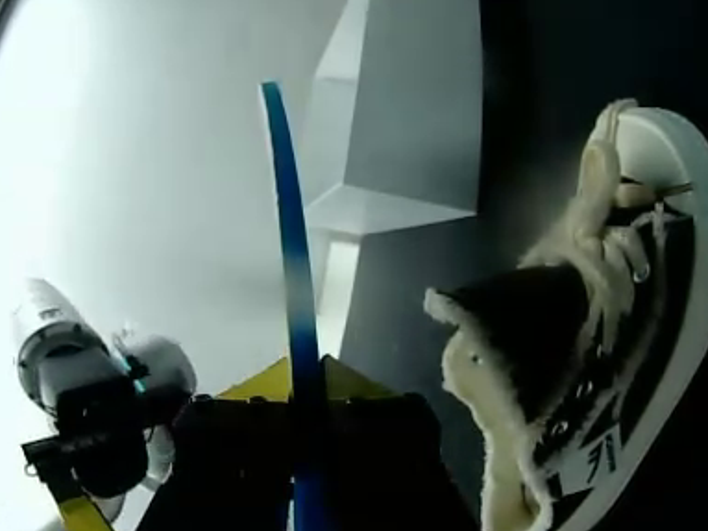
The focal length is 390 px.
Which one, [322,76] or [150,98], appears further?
[150,98]

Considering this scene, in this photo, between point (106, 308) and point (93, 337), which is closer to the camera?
point (93, 337)

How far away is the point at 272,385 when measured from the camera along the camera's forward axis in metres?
0.097

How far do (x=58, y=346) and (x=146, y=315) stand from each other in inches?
52.11

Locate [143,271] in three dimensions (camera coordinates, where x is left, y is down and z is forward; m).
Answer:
(0.841, 0.040, 1.407)

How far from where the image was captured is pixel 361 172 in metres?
0.337

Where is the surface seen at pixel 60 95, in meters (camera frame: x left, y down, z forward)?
(1.271, -0.714, 1.220)

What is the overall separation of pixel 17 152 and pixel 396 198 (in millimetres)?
1768

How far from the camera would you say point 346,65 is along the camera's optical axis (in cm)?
63.4

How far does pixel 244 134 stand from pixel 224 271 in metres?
0.564

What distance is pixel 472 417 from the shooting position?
12.73 inches

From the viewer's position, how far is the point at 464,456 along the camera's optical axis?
1.040 ft

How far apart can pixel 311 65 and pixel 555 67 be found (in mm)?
1481

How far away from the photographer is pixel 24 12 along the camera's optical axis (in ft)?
3.580

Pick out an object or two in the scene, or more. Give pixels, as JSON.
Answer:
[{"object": "insole", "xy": [287, 217]}]

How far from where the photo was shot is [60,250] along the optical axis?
1.296 m

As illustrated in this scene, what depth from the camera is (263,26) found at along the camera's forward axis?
4.734 feet

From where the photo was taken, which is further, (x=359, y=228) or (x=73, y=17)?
(x=73, y=17)
